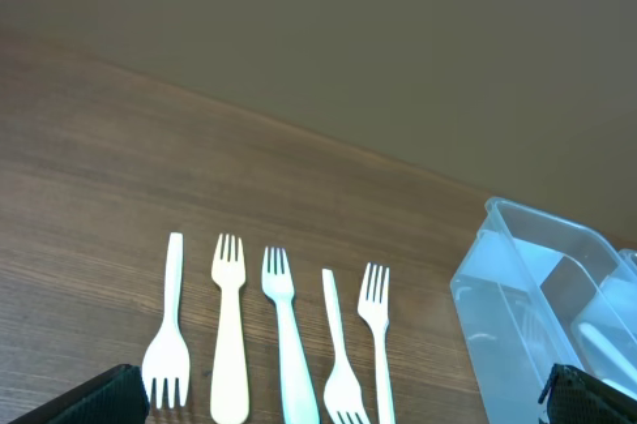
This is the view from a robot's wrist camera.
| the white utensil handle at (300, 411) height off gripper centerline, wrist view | down: 13.9 centimetres |
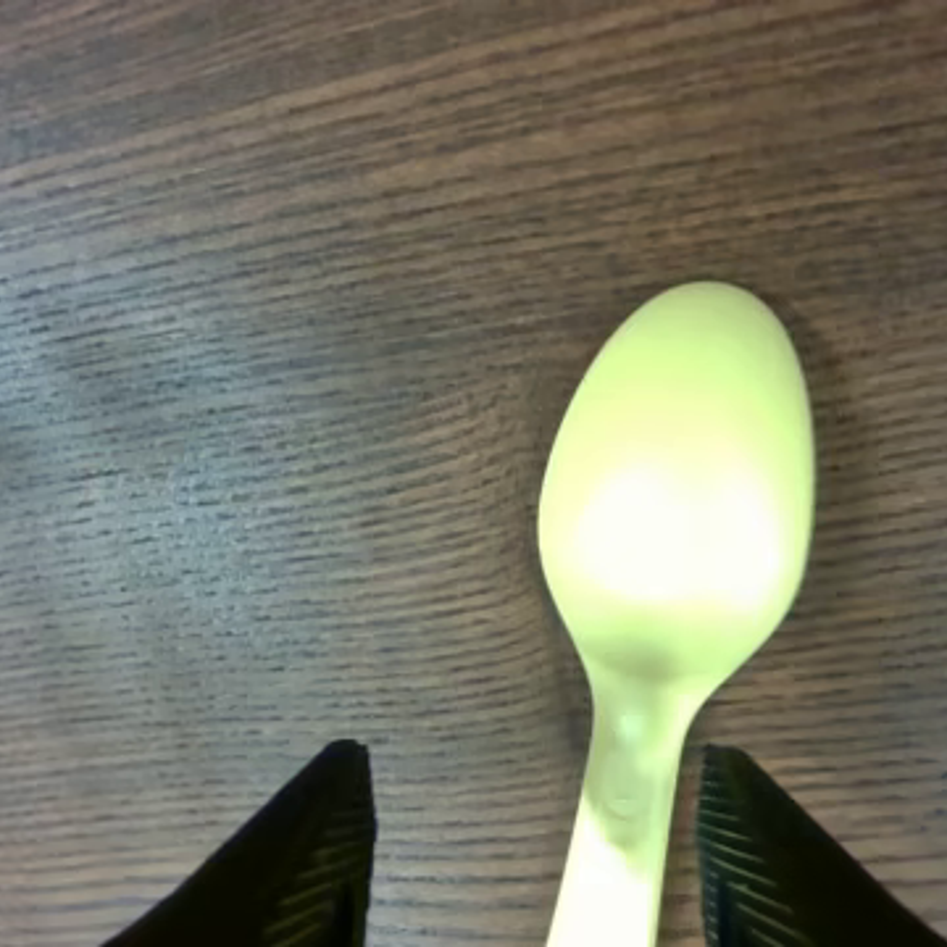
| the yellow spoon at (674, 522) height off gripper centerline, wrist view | up: 2.4 centimetres |
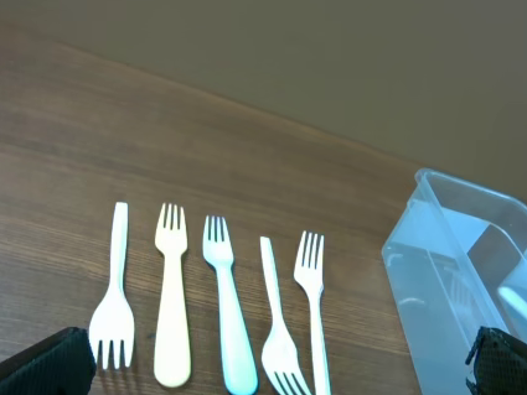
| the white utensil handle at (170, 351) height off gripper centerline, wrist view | down: 12.3 centimetres |
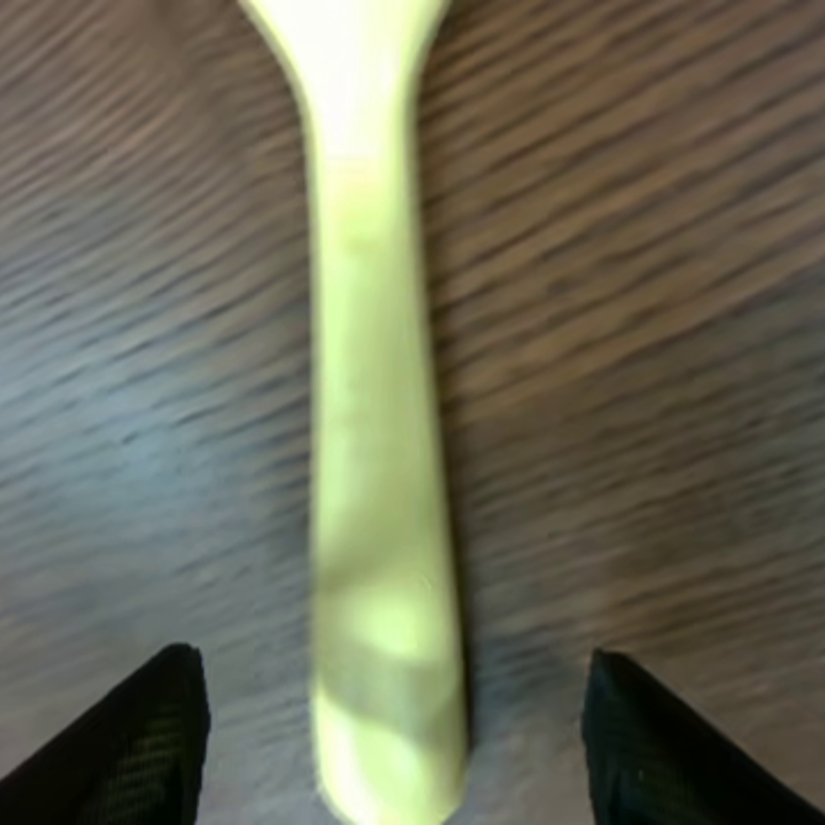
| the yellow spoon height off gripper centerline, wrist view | down: 0.8 centimetres |
